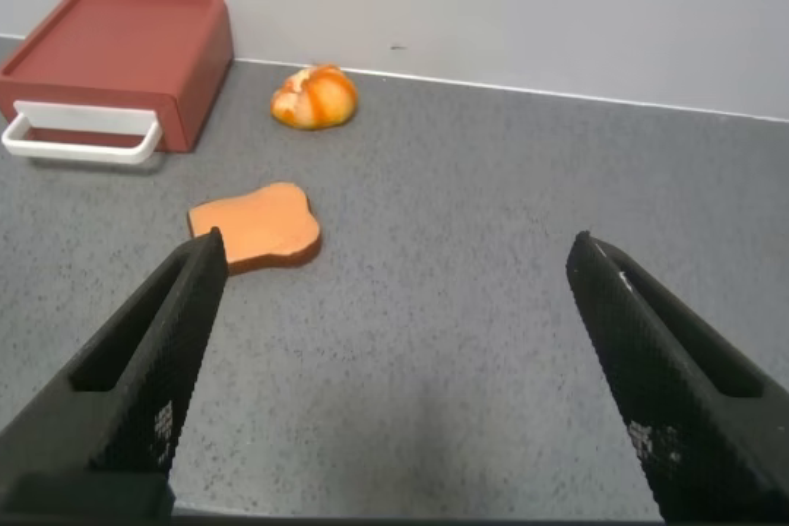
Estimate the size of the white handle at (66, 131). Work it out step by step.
Real size ≈ 15.5 cm
Opposite edges: (8, 127), (158, 138)
Size in the image = √((158 − 8)² + (138 − 127)²) = 150 px
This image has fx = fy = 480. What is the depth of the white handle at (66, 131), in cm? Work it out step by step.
Distance from the camera = focal length × real size / size in the image = 480 × 15.5 / 150 = 49.6 cm
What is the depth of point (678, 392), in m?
0.077
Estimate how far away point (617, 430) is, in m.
0.368
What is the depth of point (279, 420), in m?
0.362
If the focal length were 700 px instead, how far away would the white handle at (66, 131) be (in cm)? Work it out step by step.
Distance from the camera = focal length × real size / size in the image = 700 × 15.5 / 150 = 72.3 cm
